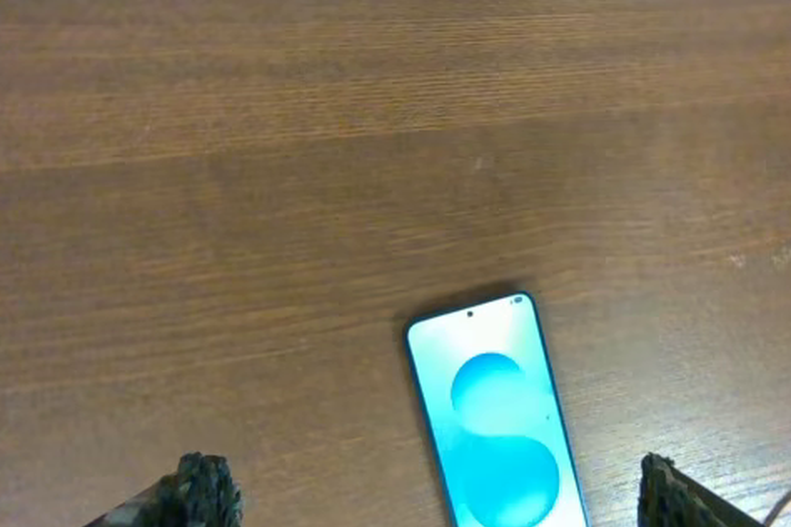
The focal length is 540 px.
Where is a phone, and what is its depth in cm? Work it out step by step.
Location: (476, 346)
Endpoints: (437, 459), (565, 427)
Size in the image = sqrt((565 - 437)^2 + (459 - 427)^2) = 132 px
Actual size: about 7.4 cm
Distance from the camera = focal length * actual size / size in the image = 540 * 7.4 / 132 = 30.3 cm
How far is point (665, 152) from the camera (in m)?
0.335
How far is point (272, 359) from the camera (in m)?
0.276
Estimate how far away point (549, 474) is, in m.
0.303
